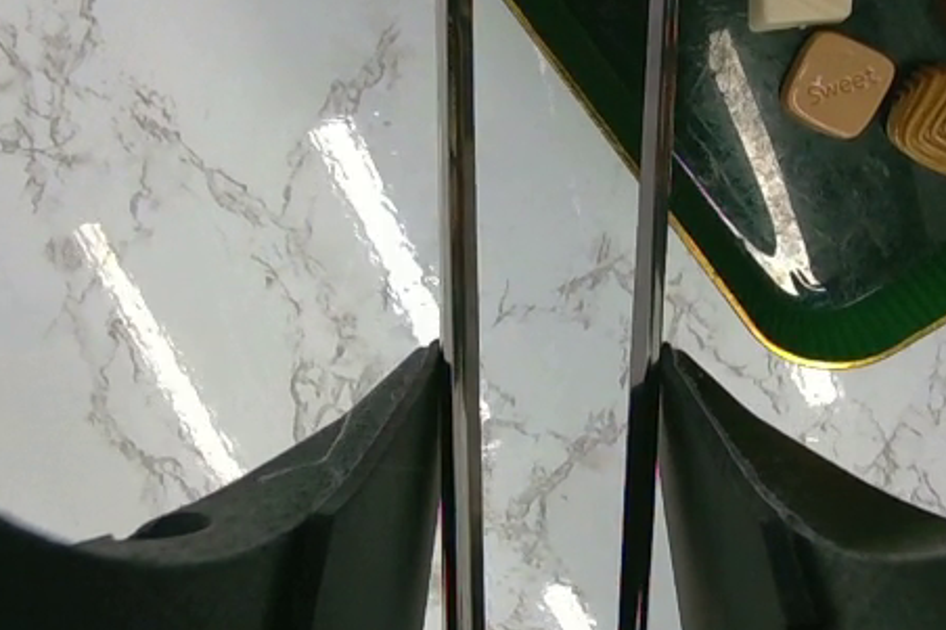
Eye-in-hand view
Prompt: To slide the tan square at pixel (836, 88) to the horizontal centre of the photo, which way should it move, right or left?
Response: Left.

Prompt: Suppose the picture is rotated 360 degrees. Which side of the gripper would the tan square then be on, left or right?
Response: Right.

